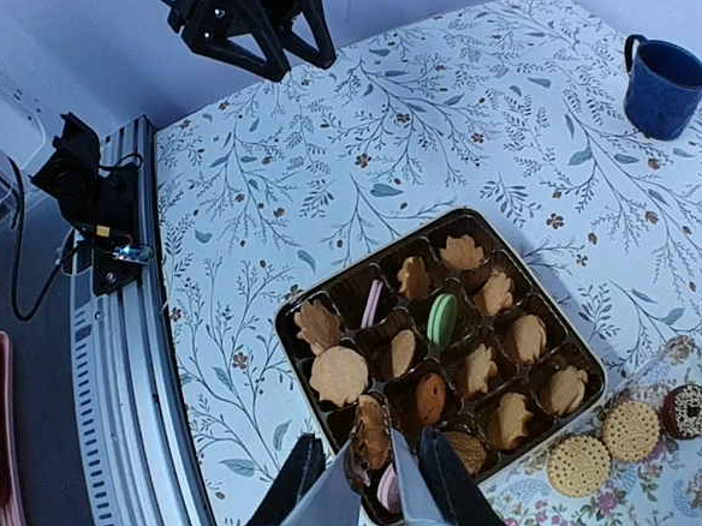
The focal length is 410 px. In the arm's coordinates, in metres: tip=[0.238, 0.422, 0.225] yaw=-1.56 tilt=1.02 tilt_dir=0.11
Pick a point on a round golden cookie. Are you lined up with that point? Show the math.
Round golden cookie: pixel (631, 424)
Going straight down, the gripper lands at: (426, 460)
Gap right in the image ≈ 0.156 m
Gap up in the image ≈ 0.002 m
Image right, in the arm's axes = (cos(yaw), sin(yaw)) = (cos(-1.56), sin(-1.56)) = (0.011, -1.000)
Image up, in the arm's axes = (-sin(yaw), cos(yaw)) = (1.000, 0.011)
Move = gap right × image right + gap up × image up = 0.156 × (0.011, -1.000) + 0.002 × (1.000, 0.011) = (0.004, -0.156) m
Goal = tip + move = (0.238, 0.422) + (0.004, -0.156) = (0.242, 0.266) m
Distance to move = √(0.004² + (-0.156)²) = 0.156 m
Lined up (within 0.02 m)? 0.156 ≥ 0.02, so no
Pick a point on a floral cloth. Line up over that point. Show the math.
Floral cloth: pixel (482, 107)
Going straight down, the gripper lands at: (426, 460)
Gap right in the image ≈ 0.097 m
Gap up in the image ≈ 0.359 m
Image right, in the arm's axes = (cos(yaw), sin(yaw)) = (cos(-1.56), sin(-1.56)) = (0.011, -1.000)
Image up, in the arm's axes = (-sin(yaw), cos(yaw)) = (1.000, 0.011)
Move = gap right × image right + gap up × image up = 0.097 × (0.011, -1.000) + 0.359 × (1.000, 0.011) = (0.360, -0.093) m
Goal = tip + move = (0.238, 0.422) + (0.360, -0.093) = (0.598, 0.329) m
Distance to move = √(0.360² + (-0.093)²) = 0.372 m
Already lined up (within 0.02 m)? 0.372 ≥ 0.02, so no
